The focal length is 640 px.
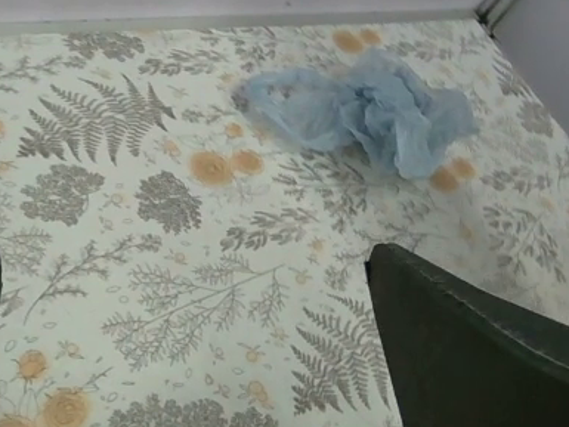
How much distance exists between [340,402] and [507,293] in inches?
9.07

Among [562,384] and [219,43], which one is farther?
[219,43]

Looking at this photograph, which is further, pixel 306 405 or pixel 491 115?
pixel 491 115

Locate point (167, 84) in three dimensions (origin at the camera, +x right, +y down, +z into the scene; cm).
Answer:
(-11.6, -12.7, 61.3)

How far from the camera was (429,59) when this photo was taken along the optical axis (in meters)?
0.821

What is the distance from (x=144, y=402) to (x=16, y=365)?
0.091m

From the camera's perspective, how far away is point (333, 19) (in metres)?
0.786

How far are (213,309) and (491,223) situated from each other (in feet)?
1.104

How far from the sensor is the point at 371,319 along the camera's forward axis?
0.564 m

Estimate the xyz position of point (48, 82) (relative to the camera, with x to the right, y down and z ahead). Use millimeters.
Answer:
(-217, -121, 554)

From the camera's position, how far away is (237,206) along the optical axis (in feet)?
1.865

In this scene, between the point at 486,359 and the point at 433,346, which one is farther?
the point at 433,346

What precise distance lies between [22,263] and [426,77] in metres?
0.541

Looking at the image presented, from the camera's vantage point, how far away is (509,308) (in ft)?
0.361

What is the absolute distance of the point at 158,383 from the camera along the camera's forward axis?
1.491 feet

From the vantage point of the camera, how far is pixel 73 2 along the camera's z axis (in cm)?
59.5

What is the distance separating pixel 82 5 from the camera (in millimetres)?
603

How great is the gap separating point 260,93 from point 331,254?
0.181 metres

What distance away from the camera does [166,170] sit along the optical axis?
0.557 metres

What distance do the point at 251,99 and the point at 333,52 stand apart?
164 millimetres

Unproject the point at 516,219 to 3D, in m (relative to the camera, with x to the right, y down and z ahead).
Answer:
(0.243, 0.005, 0.716)

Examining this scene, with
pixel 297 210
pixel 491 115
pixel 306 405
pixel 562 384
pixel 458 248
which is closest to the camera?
pixel 562 384

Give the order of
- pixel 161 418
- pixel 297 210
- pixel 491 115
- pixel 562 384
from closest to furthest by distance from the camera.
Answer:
pixel 562 384 → pixel 161 418 → pixel 297 210 → pixel 491 115
